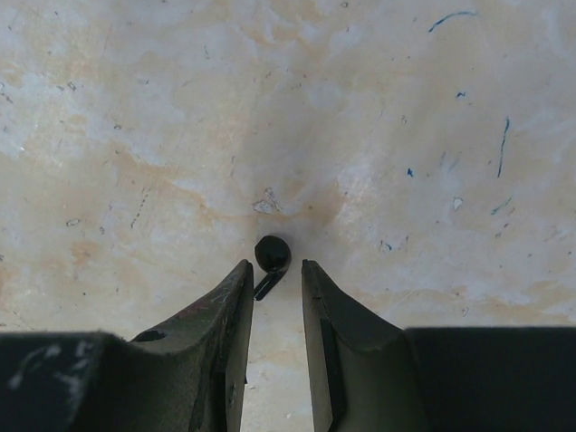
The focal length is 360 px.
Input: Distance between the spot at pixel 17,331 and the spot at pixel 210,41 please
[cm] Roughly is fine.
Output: 17 centimetres
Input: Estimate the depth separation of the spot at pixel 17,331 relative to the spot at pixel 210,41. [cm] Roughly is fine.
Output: 4 centimetres
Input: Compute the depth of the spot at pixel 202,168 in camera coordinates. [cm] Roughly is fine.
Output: 15 centimetres
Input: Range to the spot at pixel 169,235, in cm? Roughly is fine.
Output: 16 centimetres
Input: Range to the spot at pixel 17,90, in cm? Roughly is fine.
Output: 14 centimetres
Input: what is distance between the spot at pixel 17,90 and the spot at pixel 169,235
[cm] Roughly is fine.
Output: 8 centimetres
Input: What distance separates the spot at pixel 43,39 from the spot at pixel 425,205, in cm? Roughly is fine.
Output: 17 centimetres
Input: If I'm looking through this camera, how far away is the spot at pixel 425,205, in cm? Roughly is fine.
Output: 15 centimetres
